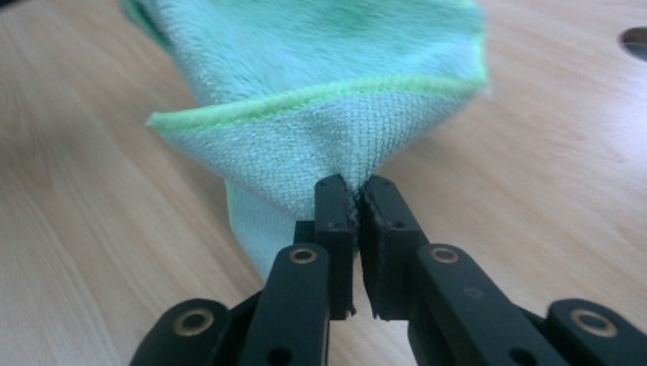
the cloth located at (328, 144) range from camera: 5 inches
the surface at (394, 147) depth estimate: 5 inches
the surface at (32, 208)-the surface at (627, 211) closer to camera: the surface at (627, 211)
the cloth located at (328, 144) → the surface at (32, 208) length: 10 inches
sensor-to-surface at (147, 131) distance: 11 inches
the surface at (81, 241) depth estimate: 9 inches
